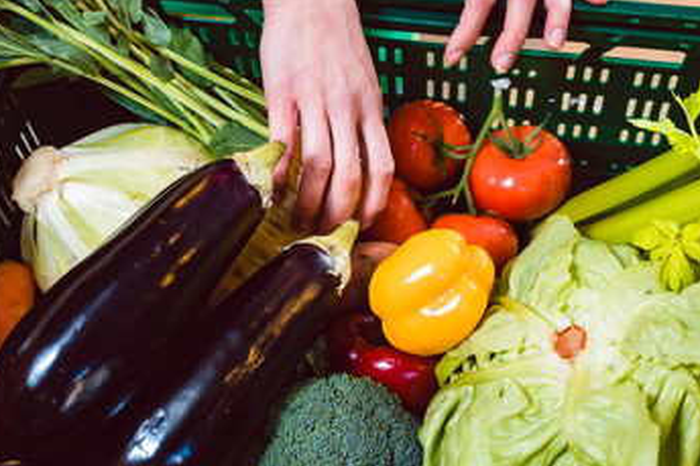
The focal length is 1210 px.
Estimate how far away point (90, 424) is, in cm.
68.9
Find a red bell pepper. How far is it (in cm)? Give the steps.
Pixel: (379, 359)
Endpoints: (330, 324), (432, 395)
Apparent span = sqrt((432 - 330)^2 + (395 - 324)^2) = 124 px
Physical span ≈ 8.1 cm
Depth = focal length * physical span / apparent span = 1210 * 8.1 / 124 = 79.0 cm
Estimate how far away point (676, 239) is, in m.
0.710
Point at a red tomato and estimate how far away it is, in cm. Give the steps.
Pixel: (521, 176)
Endpoints: (473, 192), (570, 161)
Apparent span = sqrt((570 - 473)^2 + (192 - 161)^2) = 102 px
Physical span ≈ 7.1 cm
Depth = focal length * physical span / apparent span = 1210 * 7.1 / 102 = 84.2 cm
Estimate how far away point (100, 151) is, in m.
0.846
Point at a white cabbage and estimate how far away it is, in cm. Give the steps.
Pixel: (94, 190)
Endpoints: (21, 241), (180, 131)
Apparent span = sqrt((180 - 21)^2 + (241 - 131)^2) = 193 px
Physical span ≈ 13.3 cm
Depth = focal length * physical span / apparent span = 1210 * 13.3 / 193 = 83.4 cm
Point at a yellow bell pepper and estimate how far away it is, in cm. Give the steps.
Pixel: (432, 292)
Endpoints: (389, 340), (473, 245)
Apparent span = sqrt((473 - 389)^2 + (340 - 245)^2) = 127 px
Physical span ≈ 7.9 cm
Depth = focal length * physical span / apparent span = 1210 * 7.9 / 127 = 75.3 cm
